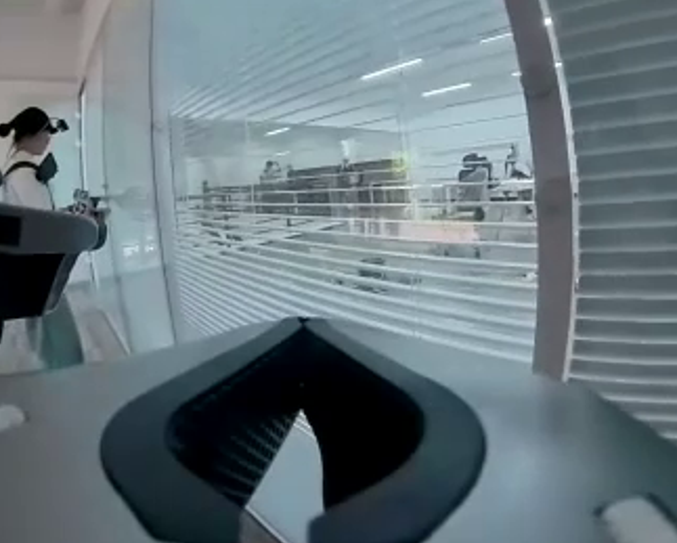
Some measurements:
| proximity winner pixel [49, 36] vs pixel [527, 202] | Pixel [527, 202] |
| pixel [437, 193] z distance from camera | 37.6 cm |
| Euclidean pixel [365, 313]–pixel [378, 248] | 10.8 cm |
| pixel [365, 313] depth estimate | 50.4 cm |
| pixel [378, 248] z distance from camera | 45.7 cm |
| pixel [539, 143] camera range | 28.0 cm |
| camera depth of pixel [208, 221] | 76.1 cm |
